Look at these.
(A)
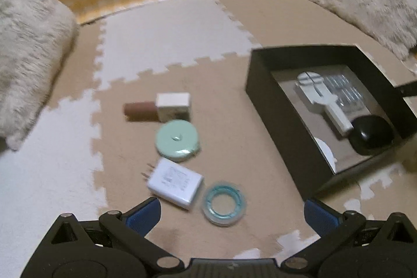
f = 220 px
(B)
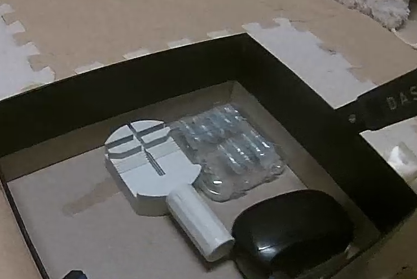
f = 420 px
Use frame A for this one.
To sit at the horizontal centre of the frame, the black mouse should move left.
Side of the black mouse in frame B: right.
